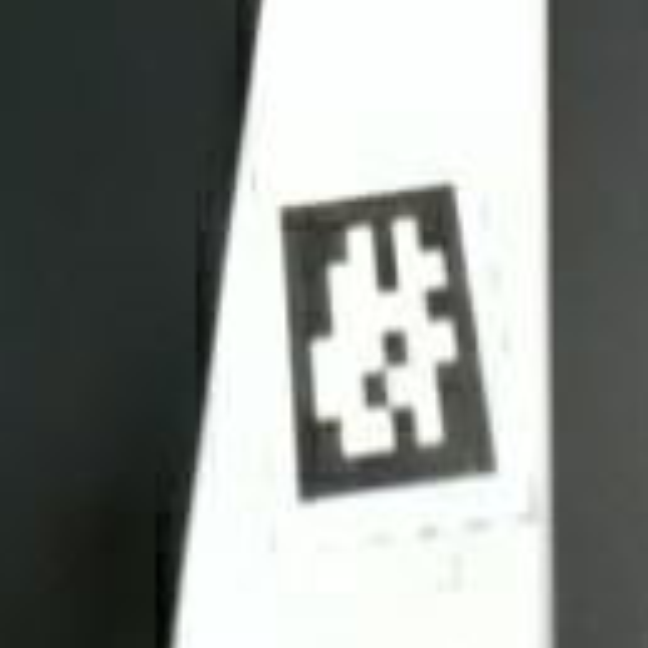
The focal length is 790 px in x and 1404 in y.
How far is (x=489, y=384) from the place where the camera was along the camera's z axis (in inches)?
3.26

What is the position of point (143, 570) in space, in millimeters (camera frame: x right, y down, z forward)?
(-25, 19, 110)

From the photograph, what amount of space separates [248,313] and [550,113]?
74mm

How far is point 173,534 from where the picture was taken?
0.11 m

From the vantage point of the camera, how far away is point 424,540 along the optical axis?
0.08 metres

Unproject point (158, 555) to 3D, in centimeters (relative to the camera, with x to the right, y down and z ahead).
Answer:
(-2.3, 1.8, 11.1)

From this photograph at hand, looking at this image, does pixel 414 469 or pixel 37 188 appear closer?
pixel 414 469

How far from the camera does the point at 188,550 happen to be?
0.248 feet

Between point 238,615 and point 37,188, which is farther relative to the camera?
point 37,188

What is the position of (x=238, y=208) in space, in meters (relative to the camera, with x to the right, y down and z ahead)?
(-0.009, -0.007, 0.087)

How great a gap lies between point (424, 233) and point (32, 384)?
2.48 inches

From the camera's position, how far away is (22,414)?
116 millimetres

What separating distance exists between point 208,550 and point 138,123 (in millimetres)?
68

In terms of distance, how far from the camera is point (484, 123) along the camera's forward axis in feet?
0.30

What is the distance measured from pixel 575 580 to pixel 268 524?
0.182 ft

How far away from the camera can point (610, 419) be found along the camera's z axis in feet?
0.40

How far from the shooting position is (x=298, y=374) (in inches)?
3.22

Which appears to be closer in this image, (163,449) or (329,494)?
(329,494)

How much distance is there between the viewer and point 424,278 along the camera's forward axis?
0.09 metres
